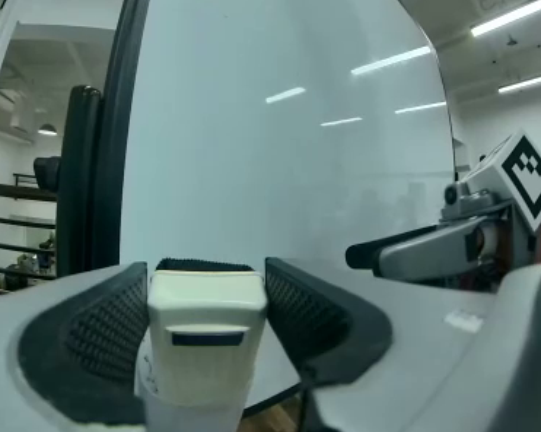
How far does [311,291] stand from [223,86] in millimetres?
157

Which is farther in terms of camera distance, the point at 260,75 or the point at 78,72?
the point at 78,72

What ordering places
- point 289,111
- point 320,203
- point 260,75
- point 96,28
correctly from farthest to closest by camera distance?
point 96,28
point 320,203
point 289,111
point 260,75

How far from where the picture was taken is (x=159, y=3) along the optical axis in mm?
105

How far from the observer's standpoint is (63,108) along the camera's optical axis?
236.4cm

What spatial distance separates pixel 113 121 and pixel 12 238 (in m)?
4.362

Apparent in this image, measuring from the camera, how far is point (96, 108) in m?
0.093

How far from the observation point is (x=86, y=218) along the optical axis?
0.336ft

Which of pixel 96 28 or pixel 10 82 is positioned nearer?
pixel 96 28

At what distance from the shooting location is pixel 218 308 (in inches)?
3.40

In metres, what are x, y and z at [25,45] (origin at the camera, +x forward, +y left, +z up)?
(1.150, 3.247, 2.203)

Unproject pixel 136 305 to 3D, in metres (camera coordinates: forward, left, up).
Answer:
(0.076, 0.049, -0.038)

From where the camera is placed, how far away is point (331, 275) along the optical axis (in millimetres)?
82

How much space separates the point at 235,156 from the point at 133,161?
3.17 inches

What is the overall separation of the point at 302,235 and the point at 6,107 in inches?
197.85

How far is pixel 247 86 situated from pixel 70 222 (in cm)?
17.2

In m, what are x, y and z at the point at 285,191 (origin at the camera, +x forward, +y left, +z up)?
(0.211, -0.014, 0.022)

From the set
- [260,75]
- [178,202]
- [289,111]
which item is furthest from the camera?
[289,111]

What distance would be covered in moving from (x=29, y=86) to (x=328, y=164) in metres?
4.594

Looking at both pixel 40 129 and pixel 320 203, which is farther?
pixel 40 129

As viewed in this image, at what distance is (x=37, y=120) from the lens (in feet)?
7.064

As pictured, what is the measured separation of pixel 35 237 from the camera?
2.422 metres

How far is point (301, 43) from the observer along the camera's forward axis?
0.686 ft
